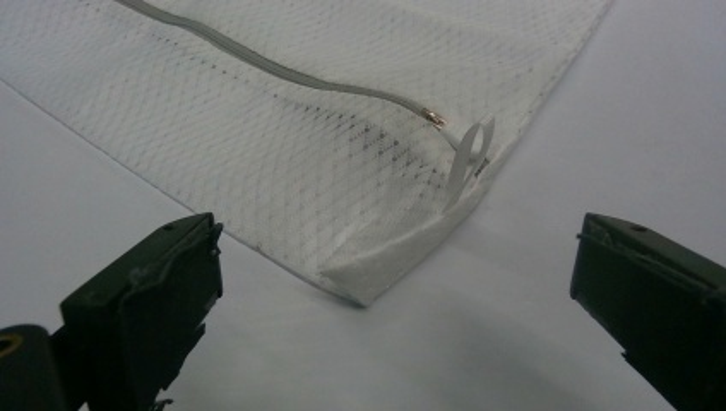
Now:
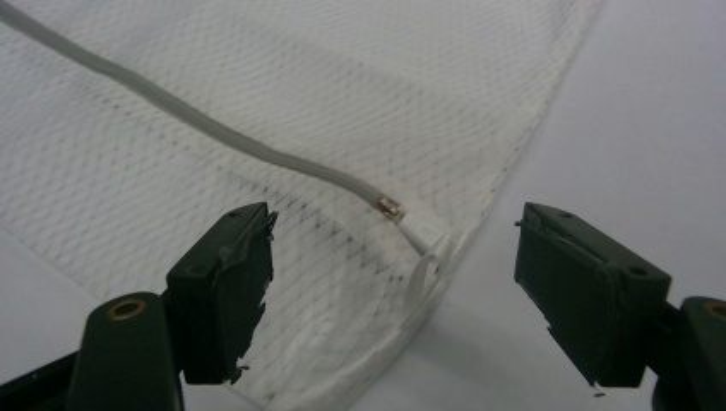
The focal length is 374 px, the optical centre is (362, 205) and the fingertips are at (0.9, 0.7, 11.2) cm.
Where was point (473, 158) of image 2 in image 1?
[511, 84]
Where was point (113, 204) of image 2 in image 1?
[183, 125]
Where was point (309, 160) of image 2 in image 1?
[356, 85]
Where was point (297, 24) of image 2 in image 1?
out of view
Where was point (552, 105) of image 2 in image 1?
[588, 43]
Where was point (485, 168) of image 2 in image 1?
[522, 92]
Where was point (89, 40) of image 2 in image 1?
[160, 0]
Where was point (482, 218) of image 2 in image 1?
[519, 134]
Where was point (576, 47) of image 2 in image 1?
out of view
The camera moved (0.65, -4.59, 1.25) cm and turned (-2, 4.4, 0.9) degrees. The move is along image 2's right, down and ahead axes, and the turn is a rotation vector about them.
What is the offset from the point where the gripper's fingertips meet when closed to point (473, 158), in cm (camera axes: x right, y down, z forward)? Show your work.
Match in image 1: (511, 84)
Lens distortion: small
Without the rotation = (511, 84) rotated by (2, -4.4, -0.9) degrees = (478, 71)
Parallax in y = 71 − 158 = -87 px
Pixels from centre = 71 − 205 = -134 px
Depth = (focal length × move down − pixels from centre × move ahead) ÷ parallax = (374 × (-4.59) − (-134) × 1.25) ÷ (-87) = (-1716.66 − (-167.5)) ÷ (-87) = -1549.16 ÷ (-87) = 17.8 cm
Right of the camera = (x − centre x) × depth ÷ focal length = (473 − 362) × 17.8 ÷ 374 = 5.3 cm
Down from the camera = (y − centre y) × depth ÷ focal length = (158 − 205) × 17.8 ÷ 374 = -2.2 cm
From the fingertips = (right, down, depth) − fingertips = (5.3, -2.2, 17.8) − (0.9, 0.7, 11.2) = (4.4, -2.9, 6.6) cm
Is that point where the fingertips would close? no
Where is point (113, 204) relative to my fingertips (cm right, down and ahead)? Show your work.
Match in image 1: (183, 125)
Lens distortion: small
Without the rotation = (183, 125) rotated by (2, -4.4, -0.9) degrees = (143, 111)
Parallax in y = 111 − 204 = -93 px
Pixels from centre = 111 − 205 = -94 px
Depth = (focal length × move down − pixels from centre × move ahead) ÷ parallax = (374 × (-4.59) − (-94) × 1.25) ÷ (-93) = (-1716.66 − (-117.5)) ÷ (-93) = -1599.16 ÷ (-93) = 17.2 cm
Right of the camera ≈ -11.6 cm
Down from the camera ≈ 0.0 cm
From the fingertips = (right, down, depth) − fingertips = (-11.6, 0.0, 17.2) − (0.9, 0.7, 11.2) = (-12.5, -0.7, 6.0) cm
Is that point where the fingertips would close? no
